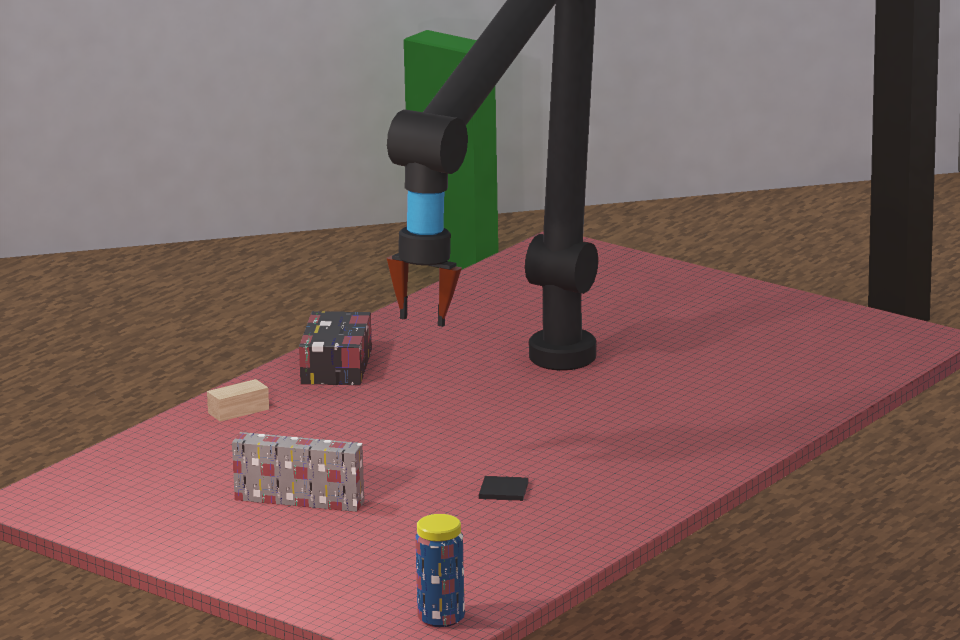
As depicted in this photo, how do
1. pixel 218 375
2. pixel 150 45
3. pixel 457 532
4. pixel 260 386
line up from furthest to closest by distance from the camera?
pixel 150 45
pixel 218 375
pixel 260 386
pixel 457 532

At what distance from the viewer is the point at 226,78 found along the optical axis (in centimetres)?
769.2

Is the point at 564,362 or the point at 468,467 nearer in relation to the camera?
the point at 468,467

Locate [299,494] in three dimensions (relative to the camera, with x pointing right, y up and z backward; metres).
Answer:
(-0.263, -0.255, -4.999)

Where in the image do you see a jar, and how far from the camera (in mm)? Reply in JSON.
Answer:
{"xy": [440, 570], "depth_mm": 4599}

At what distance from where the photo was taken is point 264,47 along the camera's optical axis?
768.4 centimetres

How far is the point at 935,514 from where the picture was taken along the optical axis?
6.381 metres

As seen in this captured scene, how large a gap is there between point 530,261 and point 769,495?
1.215 meters

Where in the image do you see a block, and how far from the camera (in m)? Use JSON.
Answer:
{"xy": [238, 400], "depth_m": 5.308}

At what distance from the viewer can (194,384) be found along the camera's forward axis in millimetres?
7029

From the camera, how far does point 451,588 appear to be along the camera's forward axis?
4.613 meters

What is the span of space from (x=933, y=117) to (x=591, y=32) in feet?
6.282

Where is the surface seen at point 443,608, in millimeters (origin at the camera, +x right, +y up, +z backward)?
(-49, -389, -4620)

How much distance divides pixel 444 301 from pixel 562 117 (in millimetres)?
467

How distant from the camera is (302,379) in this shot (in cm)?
543.1

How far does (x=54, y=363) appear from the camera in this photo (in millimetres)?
7148

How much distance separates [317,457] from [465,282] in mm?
931

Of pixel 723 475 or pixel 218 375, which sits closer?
pixel 723 475

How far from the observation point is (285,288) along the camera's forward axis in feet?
24.690
